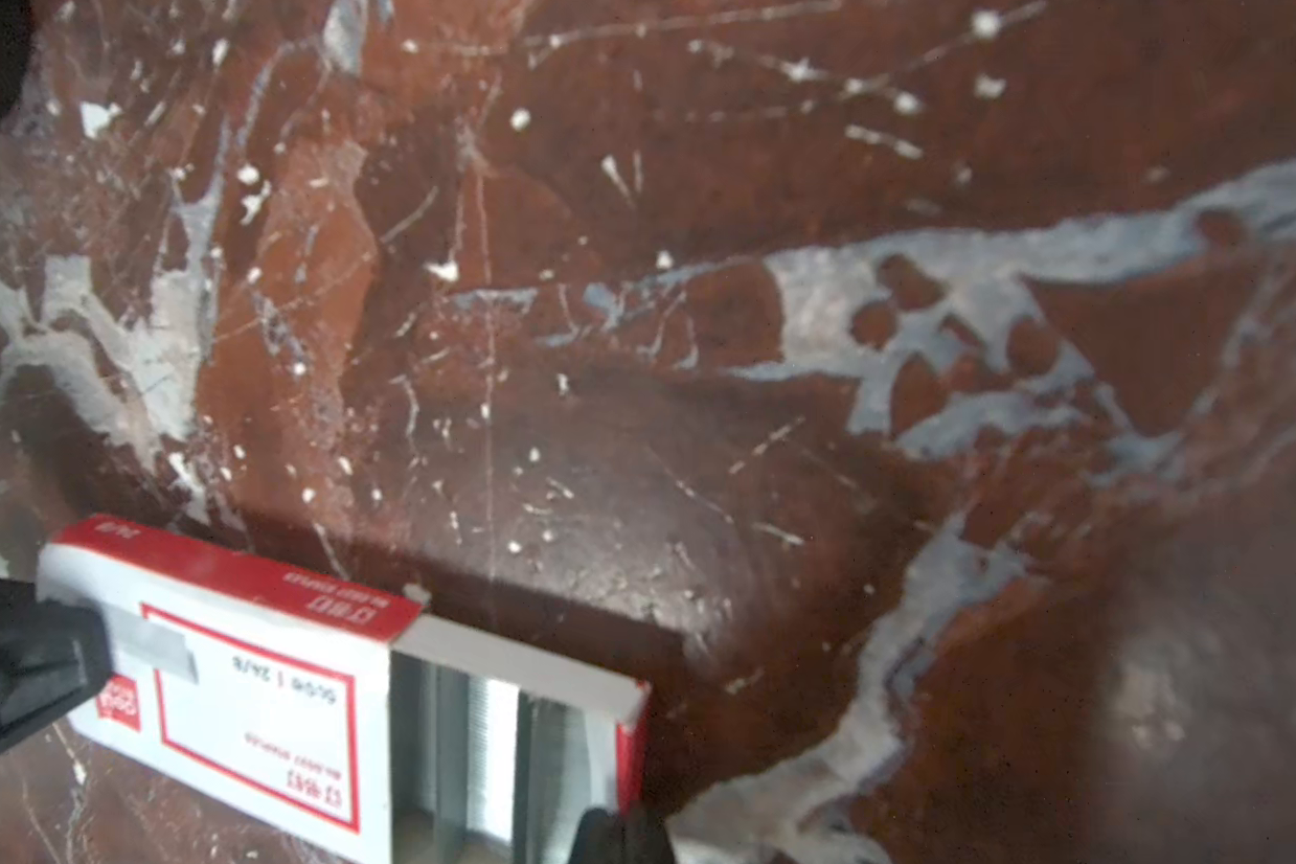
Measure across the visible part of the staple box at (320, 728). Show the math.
Actual size ≈ 4.2 cm
Edge pixels: (284, 830), (370, 588)
Size in the image = √((370 - 284)² + (830 - 588)²) = 257 px
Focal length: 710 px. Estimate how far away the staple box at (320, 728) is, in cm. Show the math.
Depth = focal length × actual size / size in the image = 710 × 4.2 / 257 = 11.6 cm
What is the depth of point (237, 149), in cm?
10.4
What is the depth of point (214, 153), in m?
0.11
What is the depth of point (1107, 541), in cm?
7.4
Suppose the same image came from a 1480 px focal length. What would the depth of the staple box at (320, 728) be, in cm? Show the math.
Depth = focal length × actual size / size in the image = 1480 × 4.2 / 257 = 24.2 cm
